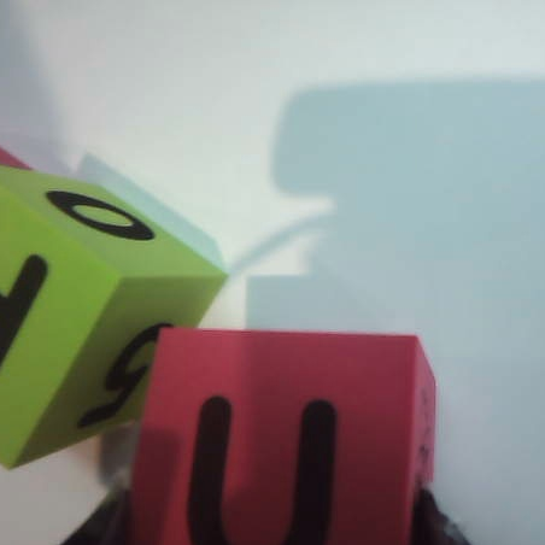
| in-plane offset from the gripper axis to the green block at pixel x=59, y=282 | 4.7 centimetres to the left and 2.3 centimetres up |
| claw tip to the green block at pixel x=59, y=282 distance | 6.3 centimetres |
